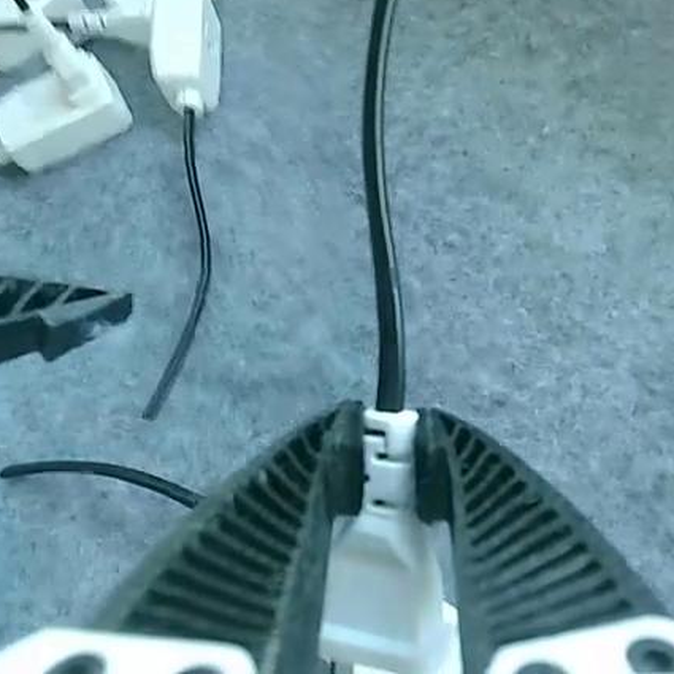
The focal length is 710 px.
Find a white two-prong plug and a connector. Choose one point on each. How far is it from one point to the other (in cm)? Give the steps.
White two-prong plug: pixel (68, 110), depth ≈ 28.3 cm
Connector: pixel (186, 48), depth ≈ 28.2 cm
Gap in the image plane ≈ 5.2 cm
Depth gap = 28.3 - 28.2 = 0.1 cm
Straight-line distance = √(gap in the image plane² + depth gap²) = √(5.2² + 0.1²) = 5.2 cm
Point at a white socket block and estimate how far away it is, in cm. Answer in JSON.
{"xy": [5, 51], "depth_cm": 31.3}
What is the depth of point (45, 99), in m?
0.285
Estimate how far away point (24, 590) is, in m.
0.224
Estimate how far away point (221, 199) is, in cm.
27.9
